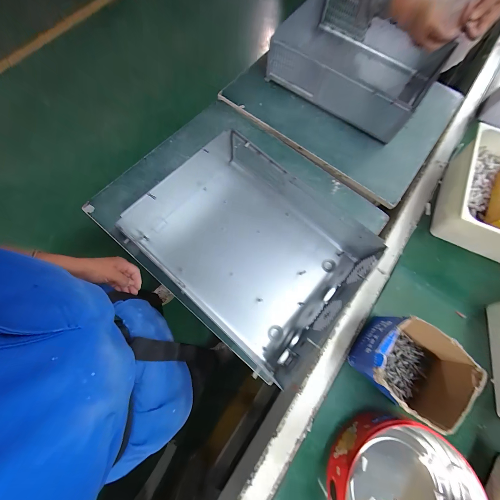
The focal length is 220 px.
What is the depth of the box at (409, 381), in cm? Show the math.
Endpoints: (361, 329), (474, 403)
Physical size ≈ 25.5 cm
Size in pixels = √((474 − 361)² + (403 − 329)²) = 135 px
Depth = focal length × physical size / size in pixels = 220 × 25.5 / 135 = 41.6 cm
